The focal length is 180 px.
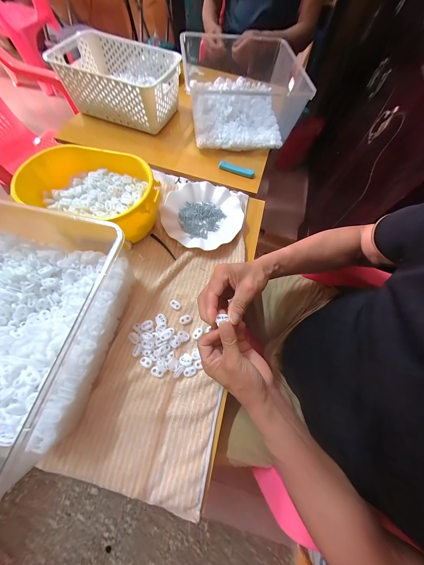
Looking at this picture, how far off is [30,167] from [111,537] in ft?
3.487

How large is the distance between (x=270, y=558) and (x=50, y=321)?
971 millimetres

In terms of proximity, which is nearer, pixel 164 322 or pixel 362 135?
pixel 164 322

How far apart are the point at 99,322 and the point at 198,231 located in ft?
0.877

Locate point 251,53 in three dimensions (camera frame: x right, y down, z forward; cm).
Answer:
(15.4, -88.6, 70.2)

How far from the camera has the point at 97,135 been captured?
0.544 metres

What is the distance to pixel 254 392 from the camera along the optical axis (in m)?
0.233

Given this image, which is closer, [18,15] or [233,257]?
[233,257]

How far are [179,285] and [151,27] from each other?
2334 mm

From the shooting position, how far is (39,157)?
0.343m

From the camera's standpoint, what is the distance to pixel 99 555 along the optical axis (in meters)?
0.570

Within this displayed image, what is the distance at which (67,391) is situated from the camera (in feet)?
0.761

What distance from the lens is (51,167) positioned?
363 millimetres

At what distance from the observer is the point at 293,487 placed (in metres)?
0.223

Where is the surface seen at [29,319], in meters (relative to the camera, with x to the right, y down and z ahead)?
(-0.298, 0.060, 0.296)

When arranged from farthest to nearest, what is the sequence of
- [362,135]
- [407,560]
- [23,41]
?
[23,41], [362,135], [407,560]

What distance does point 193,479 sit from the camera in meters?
0.254

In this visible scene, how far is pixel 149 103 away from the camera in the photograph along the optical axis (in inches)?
18.65

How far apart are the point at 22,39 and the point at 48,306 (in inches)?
83.73

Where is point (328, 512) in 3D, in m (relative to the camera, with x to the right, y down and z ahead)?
(0.133, 0.263, 0.207)

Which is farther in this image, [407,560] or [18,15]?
[18,15]

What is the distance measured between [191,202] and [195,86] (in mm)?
428

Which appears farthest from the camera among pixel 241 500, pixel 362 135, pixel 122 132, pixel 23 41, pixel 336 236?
pixel 23 41
